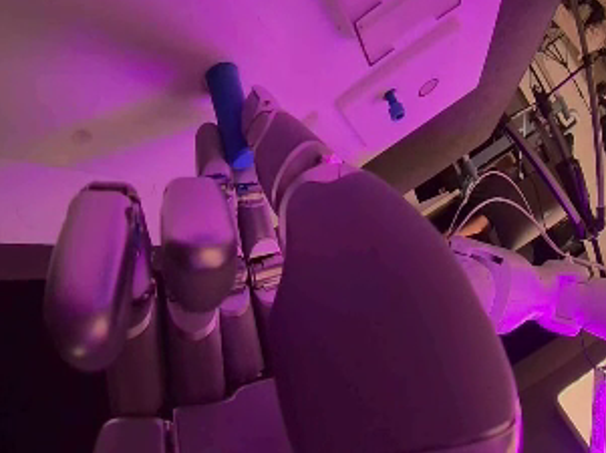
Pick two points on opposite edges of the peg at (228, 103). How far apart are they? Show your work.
Physical size ≈ 4.5 cm
Edges: (218, 63), (242, 159)
Size in the image = √((242 - 218)² + (159 - 63)²) = 99 px
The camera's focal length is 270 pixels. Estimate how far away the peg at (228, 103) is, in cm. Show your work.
Depth = focal length × physical size / size in the image = 270 × 4.5 / 99 = 12.3 cm
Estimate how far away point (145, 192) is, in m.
0.182
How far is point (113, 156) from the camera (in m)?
0.136
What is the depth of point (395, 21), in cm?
13.7
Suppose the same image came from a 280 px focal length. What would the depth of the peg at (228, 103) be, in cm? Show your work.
Depth = focal length × physical size / size in the image = 280 × 4.5 / 99 = 12.7 cm
